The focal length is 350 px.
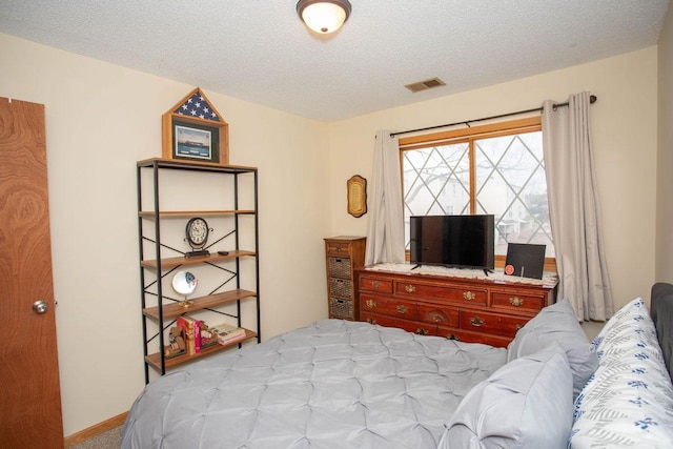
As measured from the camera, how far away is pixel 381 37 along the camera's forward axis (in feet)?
7.08

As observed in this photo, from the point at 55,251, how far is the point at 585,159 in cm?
374

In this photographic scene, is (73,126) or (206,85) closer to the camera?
(73,126)

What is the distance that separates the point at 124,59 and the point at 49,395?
7.19 feet

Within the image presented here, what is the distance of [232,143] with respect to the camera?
322cm

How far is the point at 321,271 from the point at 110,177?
2363 mm

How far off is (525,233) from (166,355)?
10.1 feet

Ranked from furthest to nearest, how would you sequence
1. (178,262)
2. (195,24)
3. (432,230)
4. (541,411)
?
(432,230) → (178,262) → (195,24) → (541,411)

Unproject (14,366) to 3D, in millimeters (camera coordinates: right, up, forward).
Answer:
(-1821, -802, 1976)

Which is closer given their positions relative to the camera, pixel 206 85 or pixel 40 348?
pixel 40 348

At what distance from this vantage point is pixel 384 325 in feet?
10.9

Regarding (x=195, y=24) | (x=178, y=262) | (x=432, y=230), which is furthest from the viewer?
(x=432, y=230)

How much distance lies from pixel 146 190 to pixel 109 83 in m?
0.77

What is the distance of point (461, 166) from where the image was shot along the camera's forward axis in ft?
11.3

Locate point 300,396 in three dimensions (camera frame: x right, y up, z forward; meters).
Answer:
(-0.15, -0.73, 1.49)

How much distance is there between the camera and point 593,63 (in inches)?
105

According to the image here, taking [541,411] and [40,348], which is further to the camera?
[40,348]

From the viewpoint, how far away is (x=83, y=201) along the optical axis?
2.35 m

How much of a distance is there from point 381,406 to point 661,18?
2.67m

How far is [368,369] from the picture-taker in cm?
173

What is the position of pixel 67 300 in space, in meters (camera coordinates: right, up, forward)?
(-1.75, -0.49, 2.28)

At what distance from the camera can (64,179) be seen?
2264mm

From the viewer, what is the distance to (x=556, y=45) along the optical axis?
92.6 inches
